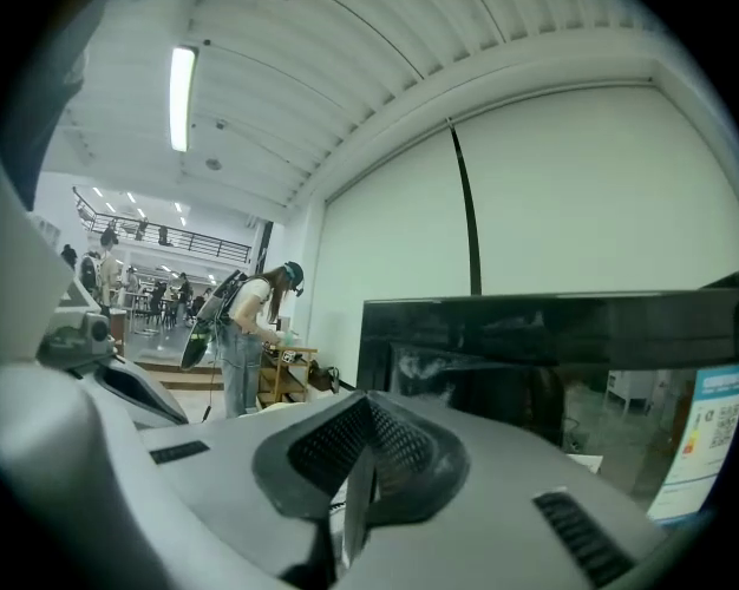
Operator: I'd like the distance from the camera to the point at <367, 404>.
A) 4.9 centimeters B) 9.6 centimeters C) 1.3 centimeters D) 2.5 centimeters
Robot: B
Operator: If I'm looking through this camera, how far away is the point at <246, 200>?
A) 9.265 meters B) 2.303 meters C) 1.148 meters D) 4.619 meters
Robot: B
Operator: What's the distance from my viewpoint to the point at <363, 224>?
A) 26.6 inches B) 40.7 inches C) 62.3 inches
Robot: C
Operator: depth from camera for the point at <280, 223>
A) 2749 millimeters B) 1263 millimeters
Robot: A
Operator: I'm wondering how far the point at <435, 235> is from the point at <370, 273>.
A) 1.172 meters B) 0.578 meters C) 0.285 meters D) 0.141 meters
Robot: B
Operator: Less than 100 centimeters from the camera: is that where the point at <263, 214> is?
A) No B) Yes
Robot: A
